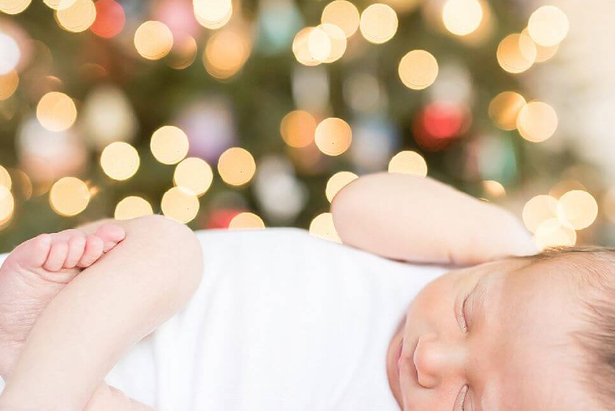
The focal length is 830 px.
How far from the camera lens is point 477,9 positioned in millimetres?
2479

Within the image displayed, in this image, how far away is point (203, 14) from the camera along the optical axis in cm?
240

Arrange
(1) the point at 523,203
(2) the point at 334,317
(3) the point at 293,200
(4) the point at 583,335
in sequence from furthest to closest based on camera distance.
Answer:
(1) the point at 523,203
(3) the point at 293,200
(2) the point at 334,317
(4) the point at 583,335

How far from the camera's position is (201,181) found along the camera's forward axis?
240cm

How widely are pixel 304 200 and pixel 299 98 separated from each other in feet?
0.97

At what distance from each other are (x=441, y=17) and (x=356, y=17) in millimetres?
262

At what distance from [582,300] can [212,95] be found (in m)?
1.63

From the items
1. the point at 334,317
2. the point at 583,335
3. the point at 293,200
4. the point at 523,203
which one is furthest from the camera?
the point at 523,203

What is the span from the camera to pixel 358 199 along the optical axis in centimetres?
116

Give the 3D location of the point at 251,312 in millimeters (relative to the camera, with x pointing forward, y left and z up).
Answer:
(1025, 69, -133)

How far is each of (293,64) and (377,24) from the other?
10.8 inches

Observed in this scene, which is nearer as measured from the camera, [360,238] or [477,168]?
[360,238]

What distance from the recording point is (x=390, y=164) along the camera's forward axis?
2.42 m

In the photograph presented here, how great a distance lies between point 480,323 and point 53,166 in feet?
6.07

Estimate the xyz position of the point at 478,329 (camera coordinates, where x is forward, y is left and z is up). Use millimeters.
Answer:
(941, -196, -142)

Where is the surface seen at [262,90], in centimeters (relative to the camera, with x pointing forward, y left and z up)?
(244, 13, 33)

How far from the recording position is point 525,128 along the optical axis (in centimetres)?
254

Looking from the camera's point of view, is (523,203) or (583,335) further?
(523,203)

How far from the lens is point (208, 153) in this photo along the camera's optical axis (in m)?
2.41

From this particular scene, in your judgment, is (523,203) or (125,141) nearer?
(125,141)

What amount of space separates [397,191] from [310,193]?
1.28 meters

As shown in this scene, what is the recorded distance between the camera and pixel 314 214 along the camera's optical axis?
2.44 meters

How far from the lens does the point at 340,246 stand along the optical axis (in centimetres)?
117
